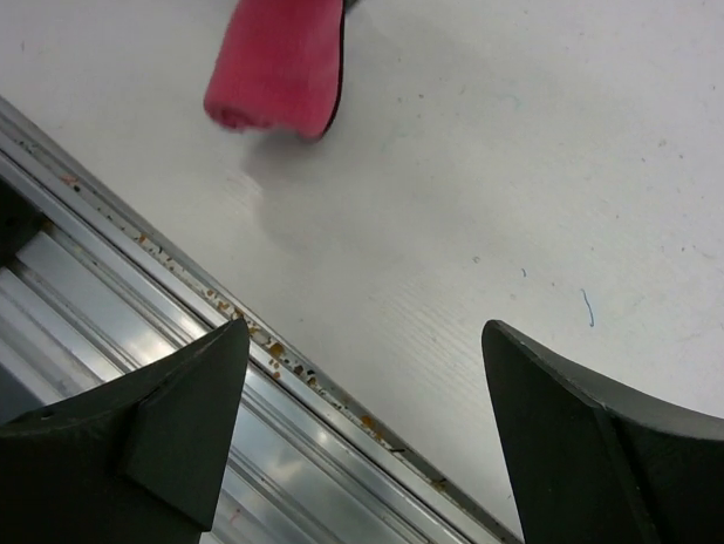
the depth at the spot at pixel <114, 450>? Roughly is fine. 7 cm
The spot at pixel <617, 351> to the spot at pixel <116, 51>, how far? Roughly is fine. 39 cm
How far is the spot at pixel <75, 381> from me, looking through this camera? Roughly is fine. 26 cm
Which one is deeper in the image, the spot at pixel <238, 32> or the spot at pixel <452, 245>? the spot at pixel <452, 245>
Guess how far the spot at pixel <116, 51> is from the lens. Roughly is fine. 33 cm
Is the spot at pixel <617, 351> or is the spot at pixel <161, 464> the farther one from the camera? the spot at pixel <617, 351>
